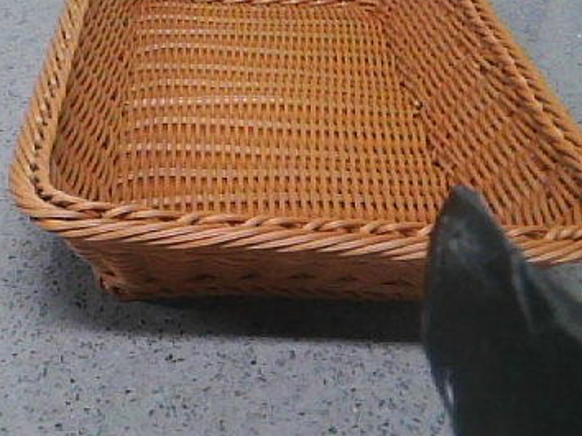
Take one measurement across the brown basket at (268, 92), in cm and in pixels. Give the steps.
Physical size ≈ 24.1 cm
Edge pixels: (32, 103), (556, 103)
Size in the image = 556 − 32 = 524 px
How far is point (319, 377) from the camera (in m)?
0.319
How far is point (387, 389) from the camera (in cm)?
31.6
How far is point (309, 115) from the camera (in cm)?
45.8
